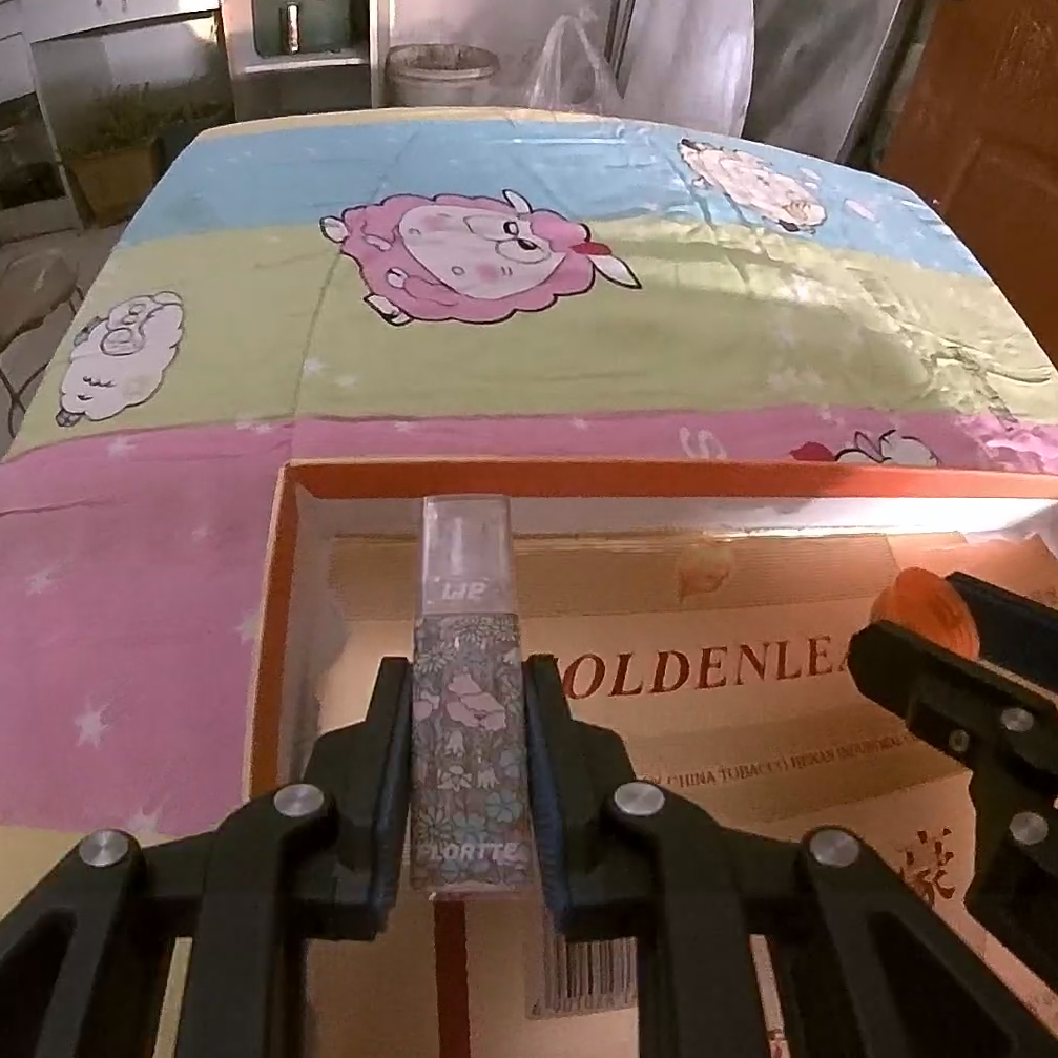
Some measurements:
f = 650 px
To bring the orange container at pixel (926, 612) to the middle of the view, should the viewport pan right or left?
Right.
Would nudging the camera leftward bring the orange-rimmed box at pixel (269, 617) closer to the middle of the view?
Yes.
